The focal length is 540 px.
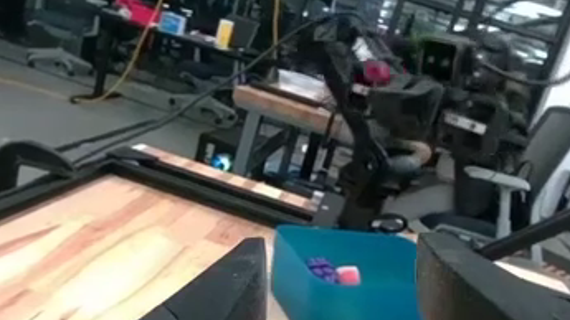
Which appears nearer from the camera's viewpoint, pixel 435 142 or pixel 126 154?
pixel 435 142

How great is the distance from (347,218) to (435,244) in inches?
25.87

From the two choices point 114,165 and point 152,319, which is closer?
point 152,319

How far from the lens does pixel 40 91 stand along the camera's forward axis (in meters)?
4.298

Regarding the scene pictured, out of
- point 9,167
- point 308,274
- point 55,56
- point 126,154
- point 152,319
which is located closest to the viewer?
point 152,319

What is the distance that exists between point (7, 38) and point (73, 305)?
5060mm

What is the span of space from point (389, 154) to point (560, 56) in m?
4.274

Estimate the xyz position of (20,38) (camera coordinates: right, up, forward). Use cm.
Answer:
(-234.8, 107.8, 476.2)

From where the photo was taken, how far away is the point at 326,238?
0.601 metres

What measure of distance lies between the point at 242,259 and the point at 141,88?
14.959ft

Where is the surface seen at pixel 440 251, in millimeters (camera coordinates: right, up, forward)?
(28, -16, 95)

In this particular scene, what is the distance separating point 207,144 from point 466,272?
2.622 metres

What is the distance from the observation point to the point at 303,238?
1.928 feet

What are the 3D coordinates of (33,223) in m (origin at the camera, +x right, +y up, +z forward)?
(-0.266, -0.067, 0.566)

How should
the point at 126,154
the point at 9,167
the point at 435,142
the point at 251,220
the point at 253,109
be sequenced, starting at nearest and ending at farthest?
the point at 435,142 < the point at 9,167 < the point at 251,220 < the point at 126,154 < the point at 253,109

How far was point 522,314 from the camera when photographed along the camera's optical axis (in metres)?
0.069

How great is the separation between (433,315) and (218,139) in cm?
258.0

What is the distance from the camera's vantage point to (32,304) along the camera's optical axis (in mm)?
434

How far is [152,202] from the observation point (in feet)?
2.345

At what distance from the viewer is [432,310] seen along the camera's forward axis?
0.310 ft

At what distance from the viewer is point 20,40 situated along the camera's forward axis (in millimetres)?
4764

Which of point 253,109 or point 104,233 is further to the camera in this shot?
point 253,109

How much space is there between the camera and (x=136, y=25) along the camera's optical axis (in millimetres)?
4032
